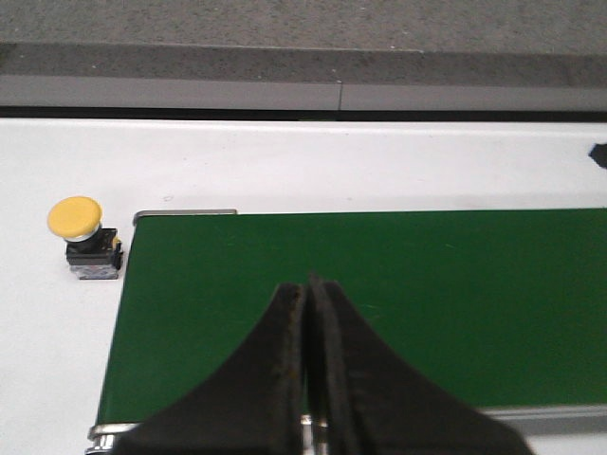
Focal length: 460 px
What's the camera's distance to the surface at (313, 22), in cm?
That's 49.3 cm.
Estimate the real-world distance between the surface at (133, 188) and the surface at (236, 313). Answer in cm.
Somewhere around 21.6 cm.
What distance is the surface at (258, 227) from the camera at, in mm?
361 mm.
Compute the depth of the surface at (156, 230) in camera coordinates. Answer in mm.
356 mm, roughly.
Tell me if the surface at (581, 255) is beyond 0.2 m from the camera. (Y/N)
Y
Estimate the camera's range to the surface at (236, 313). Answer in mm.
Somewhere near 317 mm.
